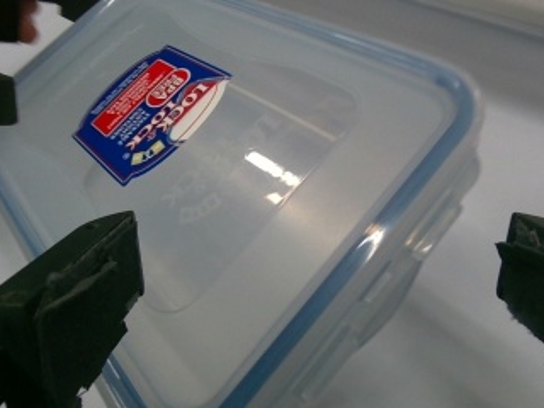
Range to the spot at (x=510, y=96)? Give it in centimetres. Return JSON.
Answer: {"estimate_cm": 16.1}
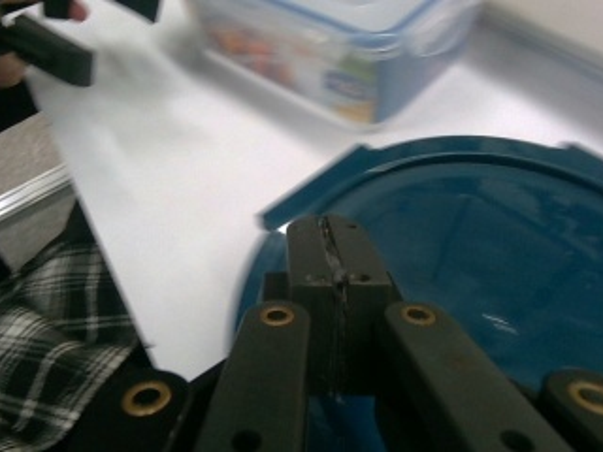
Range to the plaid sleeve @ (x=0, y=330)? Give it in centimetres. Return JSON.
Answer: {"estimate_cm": 29.0}
